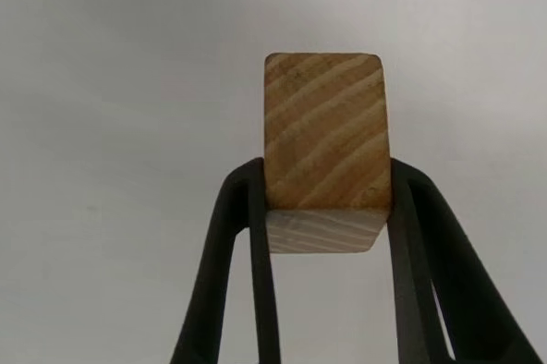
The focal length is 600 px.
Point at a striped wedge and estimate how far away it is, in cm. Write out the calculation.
Pixel: (324, 128)
Opposite edges: (263, 153), (389, 153)
Span in pixels = 389 − 263 = 126 px
Physical span ≈ 2.4 cm
Depth = focal length × physical span / span in pixels = 600 × 2.4 / 126 = 11.4 cm
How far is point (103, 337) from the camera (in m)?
0.241
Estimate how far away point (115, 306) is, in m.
0.235
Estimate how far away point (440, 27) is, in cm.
20.1
